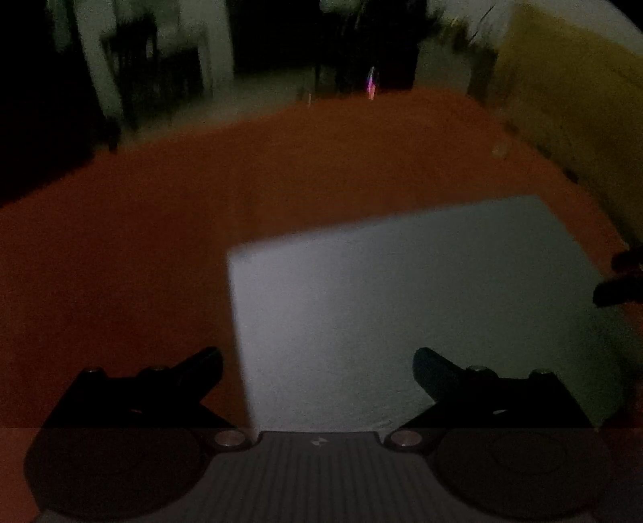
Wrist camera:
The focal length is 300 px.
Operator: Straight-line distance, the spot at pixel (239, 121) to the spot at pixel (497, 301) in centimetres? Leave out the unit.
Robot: 76.5
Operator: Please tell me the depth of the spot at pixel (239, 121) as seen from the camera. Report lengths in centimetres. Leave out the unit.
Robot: 71.1
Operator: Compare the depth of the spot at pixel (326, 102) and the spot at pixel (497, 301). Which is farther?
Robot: spot at pixel (326, 102)
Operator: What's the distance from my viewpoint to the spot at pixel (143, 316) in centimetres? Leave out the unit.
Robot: 36.8
